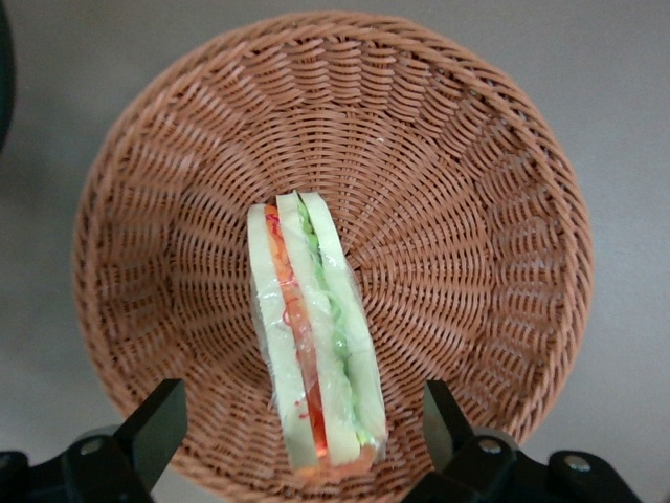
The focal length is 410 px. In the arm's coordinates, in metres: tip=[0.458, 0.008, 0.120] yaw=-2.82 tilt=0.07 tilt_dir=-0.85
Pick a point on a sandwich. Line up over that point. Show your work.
Sandwich: at (314, 346)
Spot straight below the gripper: (311, 369)
Gap right in the image ≈ 0.000 m
Gap up in the image ≈ 0.007 m
Image right, in the arm's axes = (cos(yaw), sin(yaw)) = (cos(-2.82), sin(-2.82)) = (-0.949, -0.316)
Image up, in the arm's axes = (-sin(yaw), cos(yaw)) = (0.316, -0.949)
Move = gap right × image right + gap up × image up = 0.000 × (-0.949, -0.316) + 0.007 × (0.316, -0.949) = (0.002, -0.007) m
Target = tip + move = (0.458, 0.008) + (0.002, -0.007) = (0.460, 0.001) m
Distance to move = √(0.002² + (-0.007)²) = 0.007 m
Lined up before the move (within 0.02 m)? 0.007 < 0.02, so yes
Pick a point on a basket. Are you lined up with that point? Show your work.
Basket: at (471, 210)
Spot straight below the gripper: (311, 369)
Gap right in the image ≈ 0.095 m
Gap up in the image ≈ 0.071 m
Image right, in the arm's axes = (cos(yaw), sin(yaw)) = (cos(-2.82), sin(-2.82)) = (-0.949, -0.316)
Image up, in the arm's axes = (-sin(yaw), cos(yaw)) = (0.316, -0.949)
Move = gap right × image right + gap up × image up = 0.095 × (-0.949, -0.316) + 0.071 × (0.316, -0.949) = (-0.068, -0.097) m
Target = tip + move = (0.458, 0.008) + (-0.068, -0.097) = (0.390, -0.089) m
Distance to move = √((-0.068)² + (-0.097)²) = 0.118 m
Lined up (within 0.02 m)? 0.118 ≥ 0.02, so no
